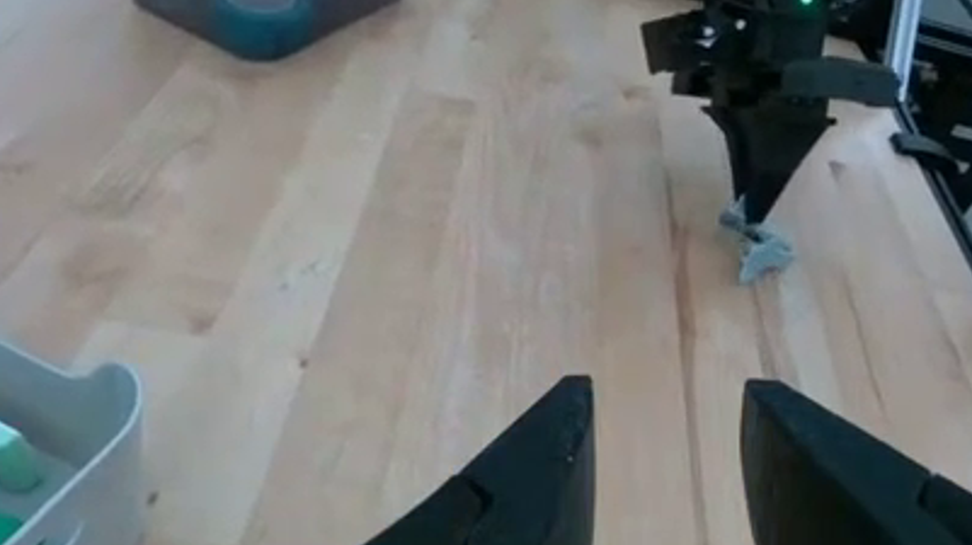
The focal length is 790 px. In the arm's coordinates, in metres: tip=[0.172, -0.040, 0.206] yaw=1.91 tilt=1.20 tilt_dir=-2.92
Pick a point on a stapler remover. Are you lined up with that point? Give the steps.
Stapler remover: pixel (759, 253)
Where the gripper would land, going straight down: below the image
Error right in the image ≈ 0.159 m
Error up in the image ≈ 0.299 m
Image right, in the arm's axes = (cos(yaw), sin(yaw)) = (cos(1.91), sin(1.91)) = (-0.333, 0.943)
Image up, in the arm's axes = (-sin(yaw), cos(yaw)) = (-0.943, -0.333)
Move = error right × image right + error up × image up = 0.159 × (-0.333, 0.943) + 0.299 × (-0.943, -0.333) = (-0.335, 0.050) m
New position = tip + move = (0.172, -0.040) + (-0.335, 0.050) = (-0.163, 0.010) m
Length of the move = √((-0.335)² + 0.050²) = 0.339 m
Lined up (within 0.02 m)? 0.339 ≥ 0.02, so no
